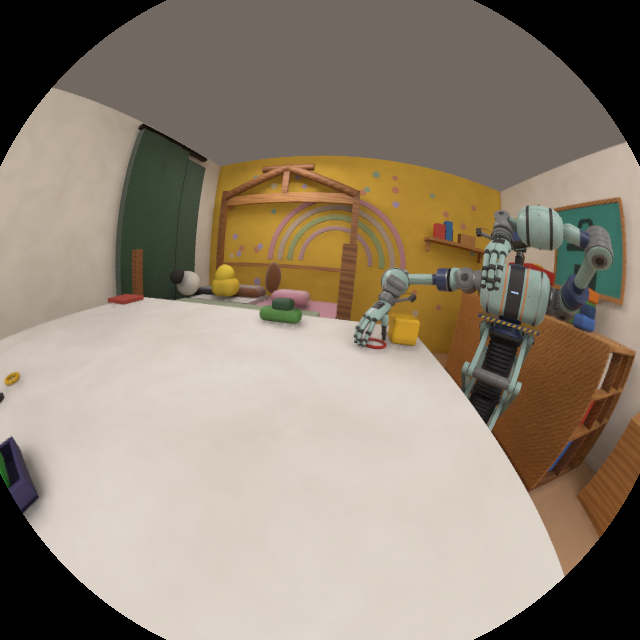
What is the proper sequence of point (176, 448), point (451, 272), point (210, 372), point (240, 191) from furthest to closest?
point (240, 191)
point (451, 272)
point (210, 372)
point (176, 448)

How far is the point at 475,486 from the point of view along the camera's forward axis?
0.177m

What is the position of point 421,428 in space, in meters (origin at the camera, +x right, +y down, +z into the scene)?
(0.181, 0.193, 0.318)

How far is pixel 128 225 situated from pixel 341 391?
2278 mm

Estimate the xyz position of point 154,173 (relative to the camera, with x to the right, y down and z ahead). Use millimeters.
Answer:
(-1710, -1513, 1361)

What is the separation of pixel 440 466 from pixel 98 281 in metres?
2.443

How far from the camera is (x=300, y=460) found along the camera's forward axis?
250 mm

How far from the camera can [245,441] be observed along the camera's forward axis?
0.885 ft

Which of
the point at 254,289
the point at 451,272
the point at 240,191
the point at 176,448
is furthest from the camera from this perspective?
the point at 240,191

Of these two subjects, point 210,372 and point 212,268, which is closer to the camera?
point 210,372

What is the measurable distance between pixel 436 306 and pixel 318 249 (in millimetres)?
1754

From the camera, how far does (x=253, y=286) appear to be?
227.7cm

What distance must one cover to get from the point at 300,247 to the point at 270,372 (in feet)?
8.076

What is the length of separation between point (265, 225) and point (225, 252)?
0.740 metres

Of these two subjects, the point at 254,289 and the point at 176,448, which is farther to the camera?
the point at 254,289

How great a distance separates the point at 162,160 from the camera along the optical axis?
54.41 inches

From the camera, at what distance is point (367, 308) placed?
2757 millimetres

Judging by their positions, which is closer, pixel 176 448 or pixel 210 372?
pixel 176 448

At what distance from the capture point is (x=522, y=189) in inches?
58.50

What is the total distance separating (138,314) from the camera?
2.621ft

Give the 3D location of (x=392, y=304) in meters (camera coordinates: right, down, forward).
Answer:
(0.251, -0.054, 0.709)

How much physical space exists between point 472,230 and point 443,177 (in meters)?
0.838

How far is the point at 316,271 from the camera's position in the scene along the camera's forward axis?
2.741 meters
